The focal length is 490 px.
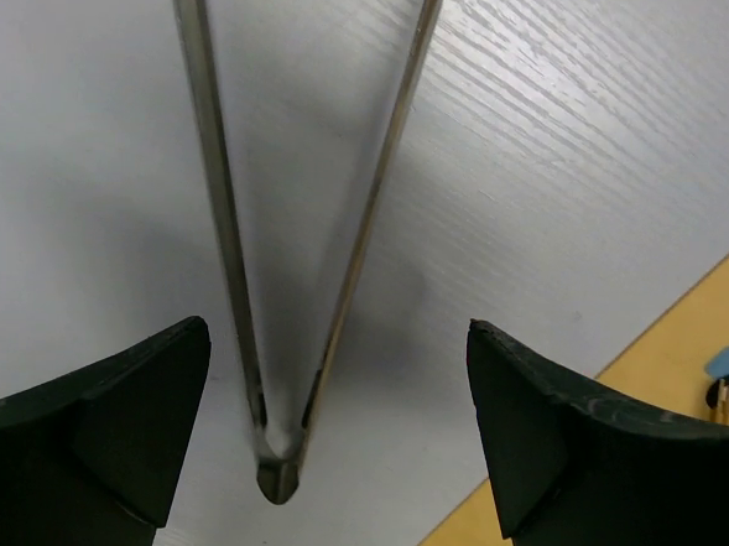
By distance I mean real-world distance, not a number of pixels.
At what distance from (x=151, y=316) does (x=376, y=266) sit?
92mm

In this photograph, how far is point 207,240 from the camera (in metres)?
0.178

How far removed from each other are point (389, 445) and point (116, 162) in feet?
0.510

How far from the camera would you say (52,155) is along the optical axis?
16.8cm

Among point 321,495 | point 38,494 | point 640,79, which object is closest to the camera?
point 38,494

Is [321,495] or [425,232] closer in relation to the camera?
[425,232]

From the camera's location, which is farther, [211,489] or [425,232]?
[211,489]

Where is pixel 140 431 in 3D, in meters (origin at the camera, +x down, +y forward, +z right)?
(0.034, 0.102, -0.048)

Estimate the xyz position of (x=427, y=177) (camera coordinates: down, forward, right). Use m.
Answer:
(-0.032, 0.166, 0.021)

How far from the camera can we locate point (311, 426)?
20.8 cm

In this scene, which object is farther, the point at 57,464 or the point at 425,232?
the point at 425,232

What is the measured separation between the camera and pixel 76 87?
15.9 centimetres

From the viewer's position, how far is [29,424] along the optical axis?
69 millimetres

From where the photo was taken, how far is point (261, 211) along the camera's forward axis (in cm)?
17.3

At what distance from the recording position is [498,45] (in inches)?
5.92

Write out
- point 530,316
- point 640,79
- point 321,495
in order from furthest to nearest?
1. point 321,495
2. point 530,316
3. point 640,79

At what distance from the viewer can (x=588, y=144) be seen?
0.160 metres

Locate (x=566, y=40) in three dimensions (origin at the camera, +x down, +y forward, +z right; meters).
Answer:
(-0.071, 0.149, 0.062)

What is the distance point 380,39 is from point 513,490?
5.16 inches

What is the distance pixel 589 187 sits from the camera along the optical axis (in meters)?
0.166

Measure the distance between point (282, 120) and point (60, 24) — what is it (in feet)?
0.251

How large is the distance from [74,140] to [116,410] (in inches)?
4.56

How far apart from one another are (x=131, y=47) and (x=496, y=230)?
0.136m
